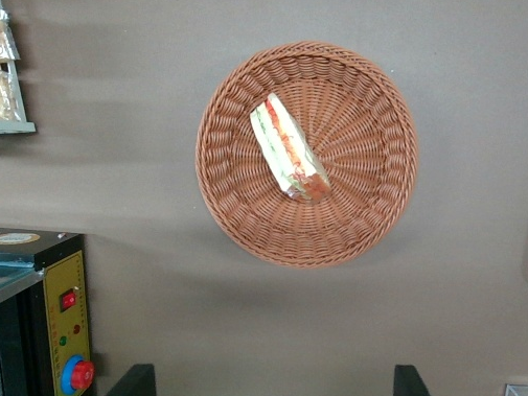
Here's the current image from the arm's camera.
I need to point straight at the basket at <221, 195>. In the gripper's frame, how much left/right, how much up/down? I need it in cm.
Left 10.7 cm, then up 4.8 cm
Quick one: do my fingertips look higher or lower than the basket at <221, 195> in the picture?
Lower
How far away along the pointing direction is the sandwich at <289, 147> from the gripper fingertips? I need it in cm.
34.4 cm
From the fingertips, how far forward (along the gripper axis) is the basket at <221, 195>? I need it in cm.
41.8 cm
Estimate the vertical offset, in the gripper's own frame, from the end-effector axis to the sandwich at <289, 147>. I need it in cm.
Up 10.9 cm
